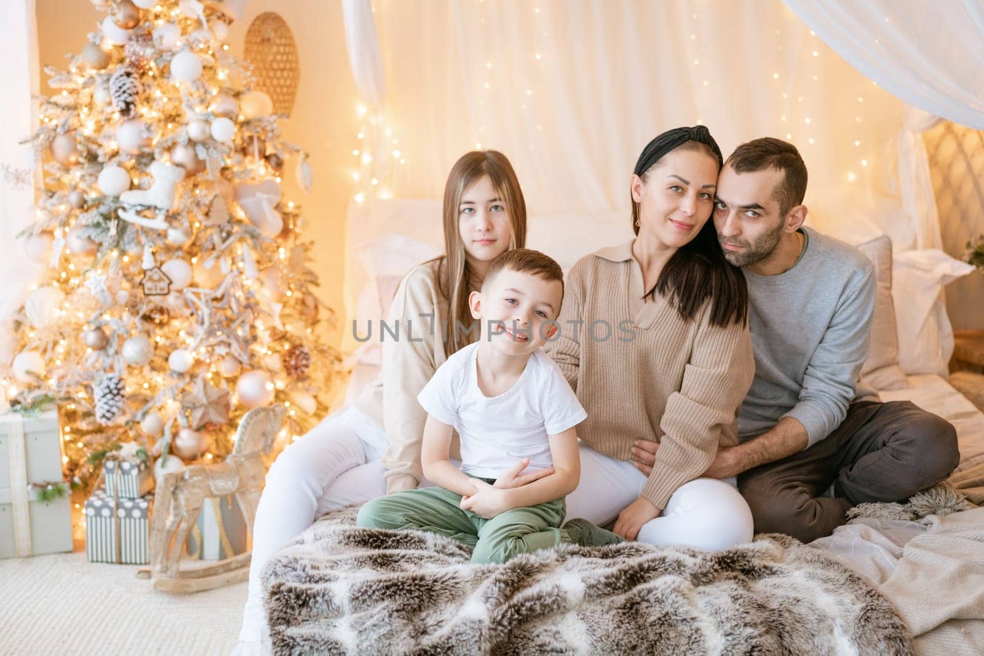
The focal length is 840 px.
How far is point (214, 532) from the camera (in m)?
2.457
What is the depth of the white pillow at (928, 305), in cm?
262.5
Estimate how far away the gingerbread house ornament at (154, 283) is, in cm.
245.9
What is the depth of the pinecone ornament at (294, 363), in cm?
271.9
